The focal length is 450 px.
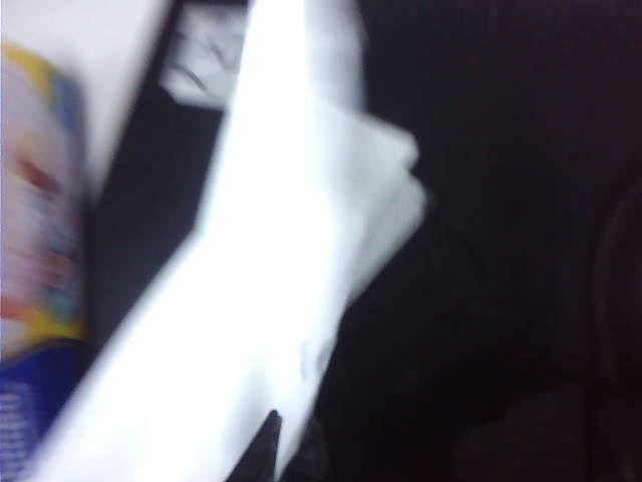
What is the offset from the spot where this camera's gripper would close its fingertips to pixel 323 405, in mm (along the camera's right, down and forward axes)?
(8, 9, 31)

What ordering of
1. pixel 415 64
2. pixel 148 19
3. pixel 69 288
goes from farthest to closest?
pixel 148 19, pixel 69 288, pixel 415 64

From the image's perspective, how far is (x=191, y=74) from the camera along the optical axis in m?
0.169

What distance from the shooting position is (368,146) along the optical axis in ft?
0.440

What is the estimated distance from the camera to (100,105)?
0.186 meters

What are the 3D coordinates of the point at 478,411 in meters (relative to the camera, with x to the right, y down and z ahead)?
(0.037, 0.042, 0.113)

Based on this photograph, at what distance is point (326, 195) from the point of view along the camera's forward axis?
136 mm

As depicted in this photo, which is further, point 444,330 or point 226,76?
point 226,76

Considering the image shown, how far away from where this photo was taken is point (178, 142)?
0.166 m

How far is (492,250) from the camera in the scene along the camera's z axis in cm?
11.7

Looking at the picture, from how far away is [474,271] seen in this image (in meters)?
0.118

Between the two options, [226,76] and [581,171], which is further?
[226,76]

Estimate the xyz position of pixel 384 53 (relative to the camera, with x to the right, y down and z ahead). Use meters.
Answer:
(0.018, -0.056, 0.139)

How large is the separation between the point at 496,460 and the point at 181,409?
91 millimetres

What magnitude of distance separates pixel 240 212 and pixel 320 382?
0.058m

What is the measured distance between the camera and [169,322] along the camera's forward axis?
148mm

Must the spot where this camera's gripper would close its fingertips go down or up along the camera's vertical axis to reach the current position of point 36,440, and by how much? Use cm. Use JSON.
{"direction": "down", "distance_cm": 2.3}

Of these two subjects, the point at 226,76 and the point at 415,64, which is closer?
the point at 415,64

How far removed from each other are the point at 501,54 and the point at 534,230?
0.049 metres

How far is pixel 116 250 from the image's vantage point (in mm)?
169

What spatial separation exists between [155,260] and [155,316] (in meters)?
0.021

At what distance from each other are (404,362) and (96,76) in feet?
0.551

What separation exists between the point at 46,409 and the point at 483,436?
12.8cm

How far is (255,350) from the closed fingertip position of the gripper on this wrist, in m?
0.042

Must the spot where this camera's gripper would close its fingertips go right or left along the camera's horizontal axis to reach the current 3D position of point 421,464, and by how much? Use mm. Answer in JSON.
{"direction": "right", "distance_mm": 33}

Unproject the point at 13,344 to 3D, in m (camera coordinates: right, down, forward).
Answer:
(-0.093, 0.031, 0.135)

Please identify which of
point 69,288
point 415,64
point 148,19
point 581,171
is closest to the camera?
point 581,171
